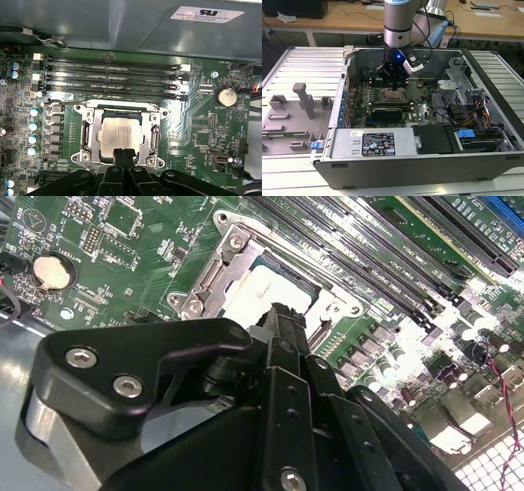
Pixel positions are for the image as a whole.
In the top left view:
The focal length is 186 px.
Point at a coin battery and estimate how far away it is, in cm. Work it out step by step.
Position in the image: (226, 96)
Endpoints: (215, 96), (237, 96)
Span in the image = 237 - 215 = 22 px
True span ~ 2.3 cm
Distance = focal length * true span / span in the image = 186 * 2.3 / 22 = 19.4 cm
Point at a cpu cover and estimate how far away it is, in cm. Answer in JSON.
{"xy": [95, 123], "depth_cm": 19.5}
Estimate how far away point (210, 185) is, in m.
0.10
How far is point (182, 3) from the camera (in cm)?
8.1
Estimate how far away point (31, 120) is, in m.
0.20
